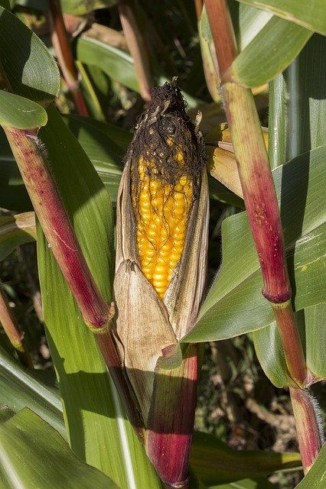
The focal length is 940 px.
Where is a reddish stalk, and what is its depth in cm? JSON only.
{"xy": [57, 225], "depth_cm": 60.5}
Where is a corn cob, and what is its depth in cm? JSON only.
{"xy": [163, 275], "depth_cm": 69.2}
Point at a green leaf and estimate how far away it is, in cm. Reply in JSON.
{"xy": [68, 324], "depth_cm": 72.9}
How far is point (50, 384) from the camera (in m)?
0.827
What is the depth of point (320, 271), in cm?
62.8
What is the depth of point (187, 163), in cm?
66.5
